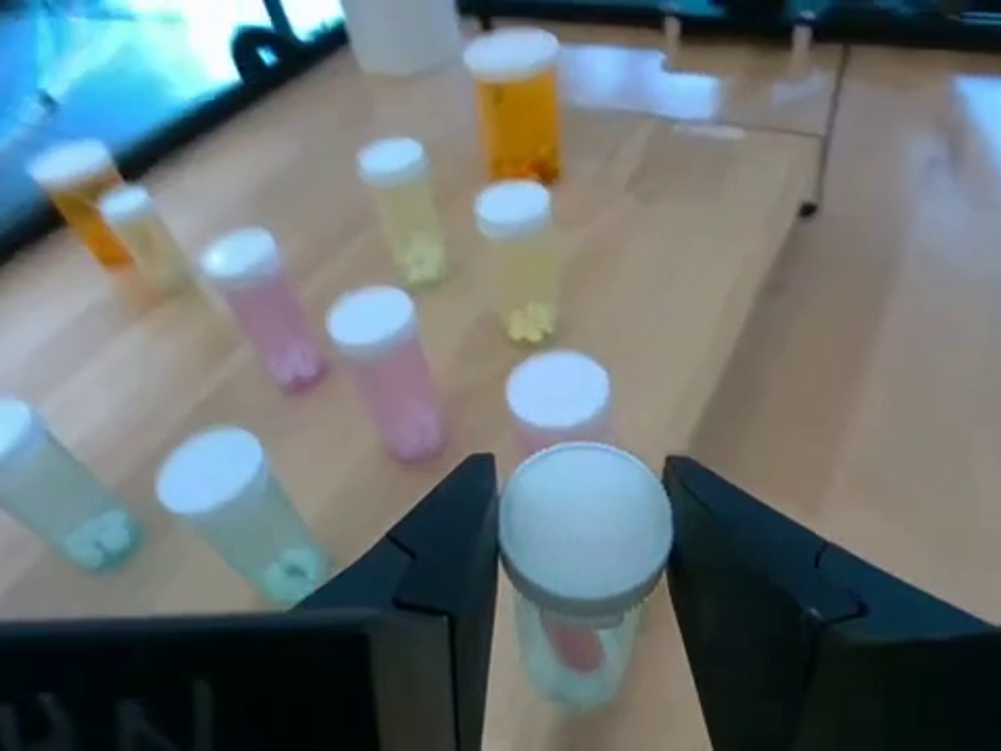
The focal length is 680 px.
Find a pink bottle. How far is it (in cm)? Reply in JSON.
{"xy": [374, 320], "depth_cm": 20.1}
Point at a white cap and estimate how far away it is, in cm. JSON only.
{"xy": [587, 512], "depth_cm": 10.1}
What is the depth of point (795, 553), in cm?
7.2
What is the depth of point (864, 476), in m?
0.259
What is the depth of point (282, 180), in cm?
48.4
